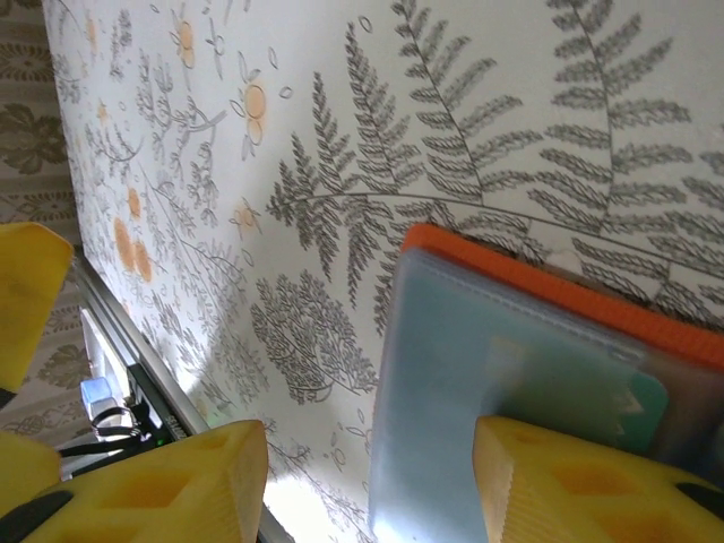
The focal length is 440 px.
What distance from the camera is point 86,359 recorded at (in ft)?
1.841

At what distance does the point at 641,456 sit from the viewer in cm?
7.2

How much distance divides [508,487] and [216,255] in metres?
0.165

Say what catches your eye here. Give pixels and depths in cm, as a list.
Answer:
- teal sleeve [475,396]: 9.7 cm

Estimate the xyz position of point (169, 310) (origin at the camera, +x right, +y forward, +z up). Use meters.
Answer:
(-0.123, 0.276, -0.025)

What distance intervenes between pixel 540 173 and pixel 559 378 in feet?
0.127

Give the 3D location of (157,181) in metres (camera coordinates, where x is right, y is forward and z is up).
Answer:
(-0.113, 0.240, 0.049)

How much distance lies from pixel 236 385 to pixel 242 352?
24 mm

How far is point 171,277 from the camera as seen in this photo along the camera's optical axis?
25.9 cm

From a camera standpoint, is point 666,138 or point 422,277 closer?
point 666,138

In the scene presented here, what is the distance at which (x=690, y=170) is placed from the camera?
0.221 ft

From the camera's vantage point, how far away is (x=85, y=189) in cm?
37.4

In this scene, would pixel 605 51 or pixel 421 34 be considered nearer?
pixel 605 51

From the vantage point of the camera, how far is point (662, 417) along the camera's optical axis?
0.069 m

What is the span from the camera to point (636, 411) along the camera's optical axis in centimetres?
7.2

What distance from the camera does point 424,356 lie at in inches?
4.13

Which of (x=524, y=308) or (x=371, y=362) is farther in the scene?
(x=371, y=362)

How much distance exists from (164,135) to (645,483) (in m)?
0.232
